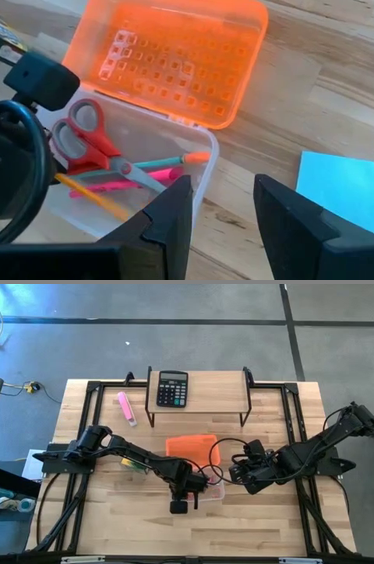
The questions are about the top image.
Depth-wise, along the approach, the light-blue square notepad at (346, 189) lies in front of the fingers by 12cm.
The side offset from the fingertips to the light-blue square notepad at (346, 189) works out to 12cm to the right.
